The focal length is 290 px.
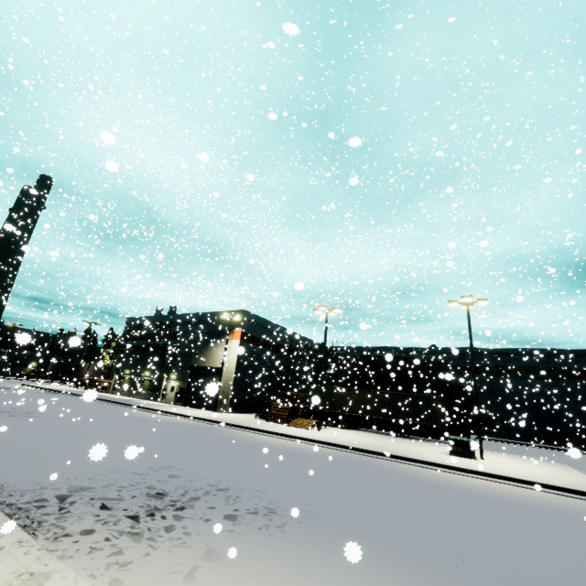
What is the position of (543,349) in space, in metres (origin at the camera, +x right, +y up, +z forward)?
(30.69, -6.90, 35.91)

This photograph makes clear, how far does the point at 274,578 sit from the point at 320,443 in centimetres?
1415

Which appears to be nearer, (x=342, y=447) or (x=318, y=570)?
(x=318, y=570)

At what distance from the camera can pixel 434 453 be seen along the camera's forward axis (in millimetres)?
17719

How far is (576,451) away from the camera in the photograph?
3.15 meters

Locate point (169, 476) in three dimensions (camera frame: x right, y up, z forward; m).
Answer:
(-3.81, -5.67, 9.05)

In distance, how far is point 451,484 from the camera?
38.7 feet

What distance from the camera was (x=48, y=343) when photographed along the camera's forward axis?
67.8 m

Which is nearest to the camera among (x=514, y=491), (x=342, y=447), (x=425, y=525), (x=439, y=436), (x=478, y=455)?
(x=425, y=525)

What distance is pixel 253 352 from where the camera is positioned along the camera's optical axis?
3412cm

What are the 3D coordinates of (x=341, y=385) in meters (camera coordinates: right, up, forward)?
(6.07, -11.40, 36.31)

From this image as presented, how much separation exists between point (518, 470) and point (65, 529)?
1931cm

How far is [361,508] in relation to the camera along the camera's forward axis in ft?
26.5

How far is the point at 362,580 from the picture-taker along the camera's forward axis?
15.9 feet

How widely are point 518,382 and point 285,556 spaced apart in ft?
138

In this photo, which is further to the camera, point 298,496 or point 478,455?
point 478,455

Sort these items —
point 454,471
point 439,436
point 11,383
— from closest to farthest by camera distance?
point 454,471 < point 439,436 < point 11,383

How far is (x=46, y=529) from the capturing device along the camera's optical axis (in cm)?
534

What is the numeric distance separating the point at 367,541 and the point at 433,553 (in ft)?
4.32

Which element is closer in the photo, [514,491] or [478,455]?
[514,491]

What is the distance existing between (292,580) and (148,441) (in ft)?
37.8

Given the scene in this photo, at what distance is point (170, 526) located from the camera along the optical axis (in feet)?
19.5

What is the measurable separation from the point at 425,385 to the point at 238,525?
30.1m
